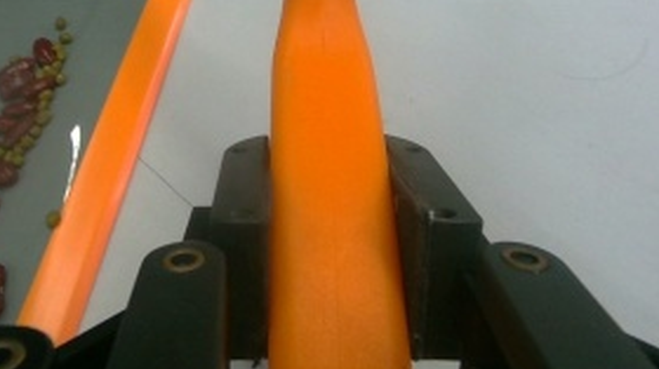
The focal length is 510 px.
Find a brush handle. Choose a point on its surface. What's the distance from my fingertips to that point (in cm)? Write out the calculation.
Where the fingertips would meet: pixel (317, 179), depth ≈ 11.2 cm
Brush handle: pixel (337, 344), depth ≈ 7.5 cm
Forward = object depth - fingertip depth = 7.5 - 11.2 = -3.7 cm
Right of the fingertips ≈ 0.0 cm
Down from the fingertips ≈ 2.2 cm
Total distance = √(forward² + right² + down²) = √((-3.7)² + 0.0² + 2.2²) = 4.3 cm
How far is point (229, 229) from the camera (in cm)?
7.6
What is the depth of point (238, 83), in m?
0.20
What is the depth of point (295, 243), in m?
0.08
